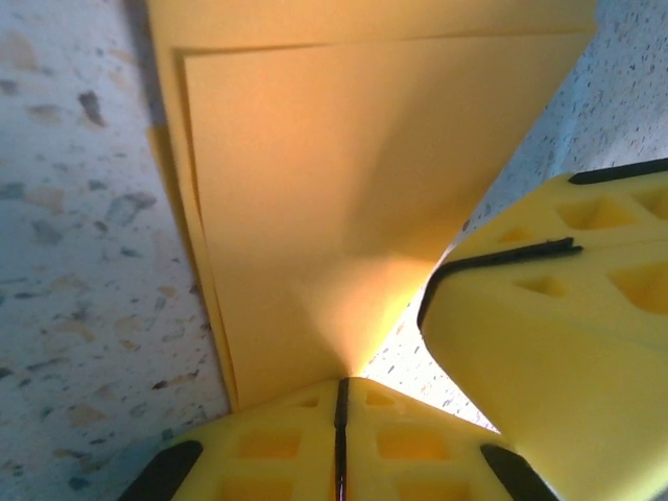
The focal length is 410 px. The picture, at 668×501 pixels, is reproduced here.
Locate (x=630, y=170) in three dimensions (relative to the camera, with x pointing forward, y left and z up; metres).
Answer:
(0.078, -0.058, 0.015)

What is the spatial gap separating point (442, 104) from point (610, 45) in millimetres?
86

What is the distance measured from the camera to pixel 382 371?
0.103m

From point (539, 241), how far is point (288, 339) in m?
0.046

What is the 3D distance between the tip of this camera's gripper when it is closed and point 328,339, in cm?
1.9

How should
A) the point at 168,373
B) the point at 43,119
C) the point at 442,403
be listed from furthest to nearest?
the point at 442,403
the point at 168,373
the point at 43,119

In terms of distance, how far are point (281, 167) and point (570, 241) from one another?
0.045 meters

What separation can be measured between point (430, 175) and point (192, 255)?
51 millimetres

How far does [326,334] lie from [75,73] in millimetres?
59

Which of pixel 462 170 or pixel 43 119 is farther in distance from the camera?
pixel 462 170

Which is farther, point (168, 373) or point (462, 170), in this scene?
point (462, 170)

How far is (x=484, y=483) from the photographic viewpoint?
0.173 feet

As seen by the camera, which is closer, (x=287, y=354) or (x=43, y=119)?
(x=43, y=119)

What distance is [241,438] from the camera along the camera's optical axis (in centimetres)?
6.6

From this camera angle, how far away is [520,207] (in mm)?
75

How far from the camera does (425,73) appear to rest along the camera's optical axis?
0.233 ft

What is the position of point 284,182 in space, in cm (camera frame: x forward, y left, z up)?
(6.1, 0.7, 1.0)

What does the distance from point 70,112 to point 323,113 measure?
32mm

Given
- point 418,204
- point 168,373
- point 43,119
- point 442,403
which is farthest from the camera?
point 442,403

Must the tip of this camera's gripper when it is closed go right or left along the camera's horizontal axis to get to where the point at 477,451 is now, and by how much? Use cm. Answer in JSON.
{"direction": "right", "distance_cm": 2.0}

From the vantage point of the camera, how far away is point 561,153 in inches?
5.03

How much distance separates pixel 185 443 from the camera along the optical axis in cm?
6.2

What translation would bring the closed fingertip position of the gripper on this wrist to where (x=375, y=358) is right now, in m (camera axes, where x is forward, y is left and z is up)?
(0.006, -0.009, 0.008)

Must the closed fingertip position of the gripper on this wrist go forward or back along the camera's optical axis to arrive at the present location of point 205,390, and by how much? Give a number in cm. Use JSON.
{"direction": "back", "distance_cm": 2.5}

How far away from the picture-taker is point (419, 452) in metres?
0.070

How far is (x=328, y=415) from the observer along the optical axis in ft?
0.232

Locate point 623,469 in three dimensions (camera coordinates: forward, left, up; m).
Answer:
(0.052, -0.037, -0.028)
